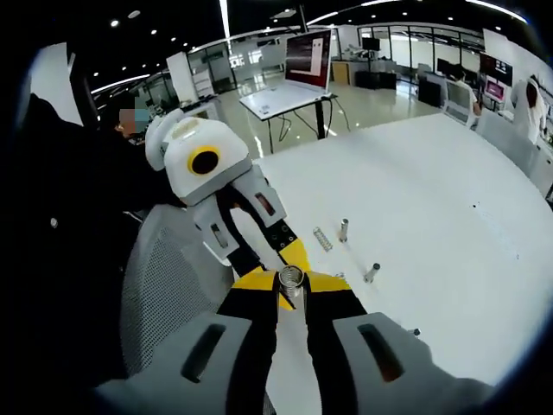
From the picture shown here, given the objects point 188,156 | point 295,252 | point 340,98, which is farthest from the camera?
point 340,98

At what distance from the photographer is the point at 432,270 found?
0.774 ft

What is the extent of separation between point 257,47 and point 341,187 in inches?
194.38

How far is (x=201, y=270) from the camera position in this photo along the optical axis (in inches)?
11.27

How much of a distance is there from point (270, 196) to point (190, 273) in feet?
0.70

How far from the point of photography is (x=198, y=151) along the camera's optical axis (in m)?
0.12

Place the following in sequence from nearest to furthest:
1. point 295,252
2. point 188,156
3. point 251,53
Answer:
1. point 188,156
2. point 295,252
3. point 251,53

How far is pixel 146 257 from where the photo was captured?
7.86 inches

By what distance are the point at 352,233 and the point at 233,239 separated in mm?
257

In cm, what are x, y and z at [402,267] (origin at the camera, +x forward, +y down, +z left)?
(26.1, 12.3, -21.0)

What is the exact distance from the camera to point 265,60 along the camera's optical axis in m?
3.75

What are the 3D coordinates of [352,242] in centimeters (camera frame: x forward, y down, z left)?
(32.3, 8.2, -13.0)

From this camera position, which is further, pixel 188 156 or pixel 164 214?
pixel 164 214

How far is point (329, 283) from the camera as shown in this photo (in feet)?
0.30

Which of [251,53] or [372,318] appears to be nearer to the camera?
[372,318]

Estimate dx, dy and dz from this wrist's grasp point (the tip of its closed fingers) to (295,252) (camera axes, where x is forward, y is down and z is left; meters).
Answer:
(0.031, -0.014, -0.006)

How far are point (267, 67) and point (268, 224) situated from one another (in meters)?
5.04

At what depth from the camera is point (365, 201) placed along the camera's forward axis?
389 mm

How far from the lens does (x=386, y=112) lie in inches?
91.61

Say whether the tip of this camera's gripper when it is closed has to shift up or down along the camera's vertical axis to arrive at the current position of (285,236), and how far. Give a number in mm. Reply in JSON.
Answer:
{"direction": "up", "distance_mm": 28}

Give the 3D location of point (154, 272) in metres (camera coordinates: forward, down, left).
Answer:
(0.199, 0.106, 0.186)

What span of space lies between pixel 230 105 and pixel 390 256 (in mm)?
3987

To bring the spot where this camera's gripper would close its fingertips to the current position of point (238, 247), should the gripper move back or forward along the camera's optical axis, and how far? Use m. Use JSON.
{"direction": "forward", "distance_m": 0.028}

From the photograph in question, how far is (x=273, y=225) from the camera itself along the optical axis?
0.530 ft

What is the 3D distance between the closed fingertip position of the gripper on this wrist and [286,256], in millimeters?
31

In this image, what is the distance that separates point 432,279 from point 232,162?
0.36 meters

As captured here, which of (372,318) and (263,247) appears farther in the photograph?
(263,247)
